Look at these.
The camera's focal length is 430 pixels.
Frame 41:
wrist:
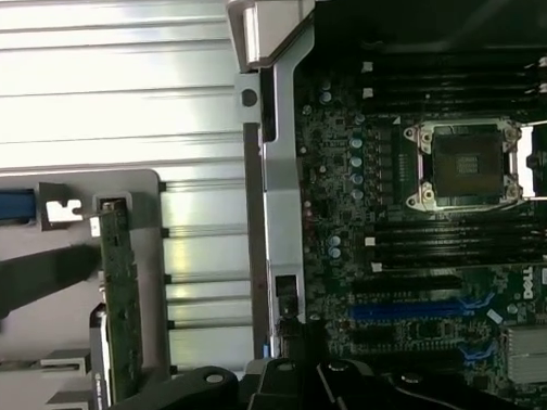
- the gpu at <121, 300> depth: 0.302 metres
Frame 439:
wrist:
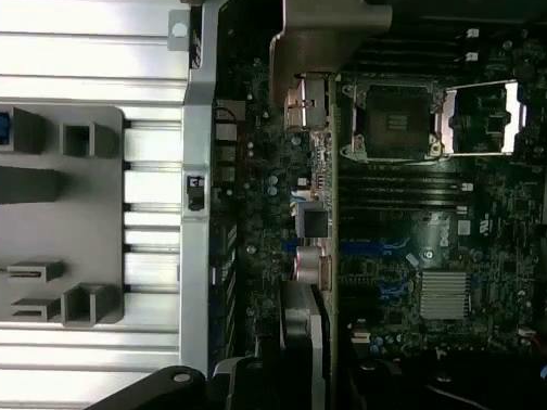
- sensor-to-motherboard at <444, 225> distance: 0.394 metres
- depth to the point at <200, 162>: 0.242 metres
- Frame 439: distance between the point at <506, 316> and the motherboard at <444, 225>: 0.107 metres
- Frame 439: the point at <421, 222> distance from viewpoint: 0.393 metres
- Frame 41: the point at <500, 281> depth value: 0.348 metres
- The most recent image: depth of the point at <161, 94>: 0.407 metres
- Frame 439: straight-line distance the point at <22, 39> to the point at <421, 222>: 0.414 metres
